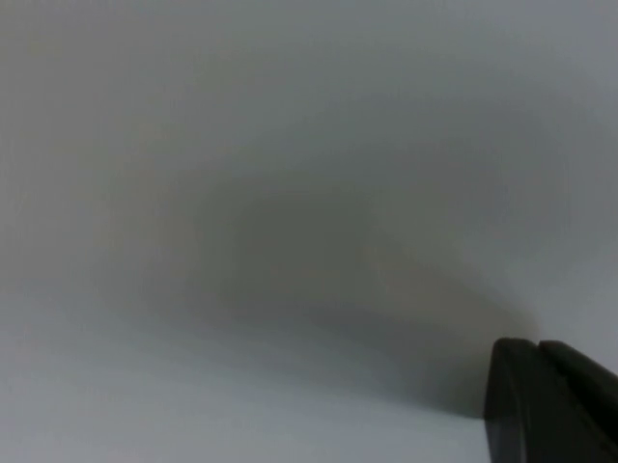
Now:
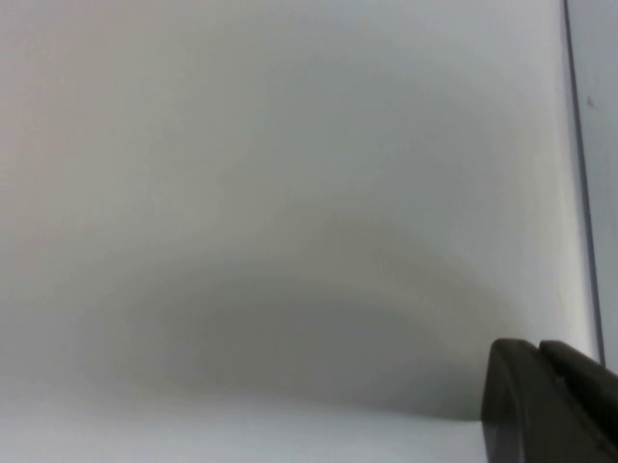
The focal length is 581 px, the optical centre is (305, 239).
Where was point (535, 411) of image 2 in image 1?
on the gripper
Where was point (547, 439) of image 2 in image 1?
on the gripper
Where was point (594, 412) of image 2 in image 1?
on the gripper
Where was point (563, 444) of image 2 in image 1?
on the gripper
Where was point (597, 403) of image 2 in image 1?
on the gripper
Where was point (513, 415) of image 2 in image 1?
on the gripper
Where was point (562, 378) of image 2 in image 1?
on the gripper
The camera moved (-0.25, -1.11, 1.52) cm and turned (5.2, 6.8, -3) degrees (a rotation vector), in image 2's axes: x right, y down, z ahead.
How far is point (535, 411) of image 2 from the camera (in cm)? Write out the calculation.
Same point in image 1: it moves with the camera, so can't triangulate
Depth by eye ~ 8.4 cm
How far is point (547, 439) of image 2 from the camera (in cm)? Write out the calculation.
Same point in image 1: it moves with the camera, so can't triangulate
Depth by eye ~ 7.7 cm
